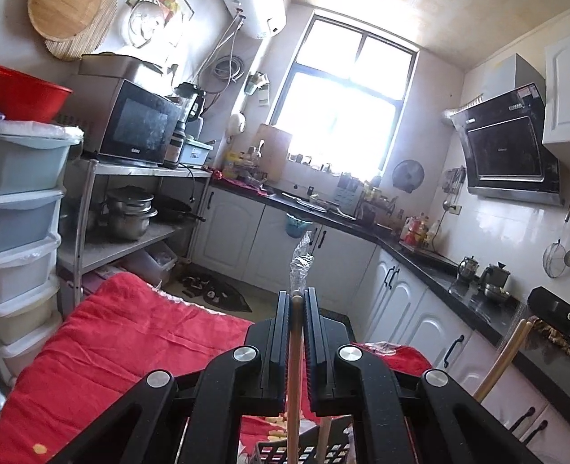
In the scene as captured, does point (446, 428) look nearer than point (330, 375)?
Yes

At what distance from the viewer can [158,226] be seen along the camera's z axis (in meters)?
1.46

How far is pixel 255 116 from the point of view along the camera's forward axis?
89.52 inches

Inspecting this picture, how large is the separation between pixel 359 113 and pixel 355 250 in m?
1.34

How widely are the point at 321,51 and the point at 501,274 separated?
8.034 feet

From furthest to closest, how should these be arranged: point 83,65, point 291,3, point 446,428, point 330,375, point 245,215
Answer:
point 291,3 > point 245,215 > point 83,65 > point 330,375 > point 446,428

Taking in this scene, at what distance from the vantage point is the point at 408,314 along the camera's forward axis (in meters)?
1.13

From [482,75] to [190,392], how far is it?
2936 millimetres

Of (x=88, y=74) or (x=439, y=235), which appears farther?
(x=439, y=235)

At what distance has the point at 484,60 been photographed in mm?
1729

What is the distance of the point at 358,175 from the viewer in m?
2.40

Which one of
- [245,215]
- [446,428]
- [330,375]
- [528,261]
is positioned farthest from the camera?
[245,215]

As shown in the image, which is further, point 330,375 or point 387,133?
point 387,133

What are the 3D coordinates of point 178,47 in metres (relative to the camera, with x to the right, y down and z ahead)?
(-0.661, -1.136, 1.340)

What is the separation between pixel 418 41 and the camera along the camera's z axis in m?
2.04

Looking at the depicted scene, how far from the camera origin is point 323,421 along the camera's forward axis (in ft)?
0.64

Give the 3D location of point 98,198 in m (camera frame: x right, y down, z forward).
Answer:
(-0.902, -0.166, 1.109)

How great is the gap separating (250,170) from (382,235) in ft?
3.81

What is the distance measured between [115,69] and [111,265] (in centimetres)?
81.7

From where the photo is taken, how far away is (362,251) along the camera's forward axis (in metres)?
1.89

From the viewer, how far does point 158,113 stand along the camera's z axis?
0.92 m

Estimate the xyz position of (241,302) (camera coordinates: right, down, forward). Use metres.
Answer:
(-0.299, 0.485, 1.851)

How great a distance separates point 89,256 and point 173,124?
2.078 feet
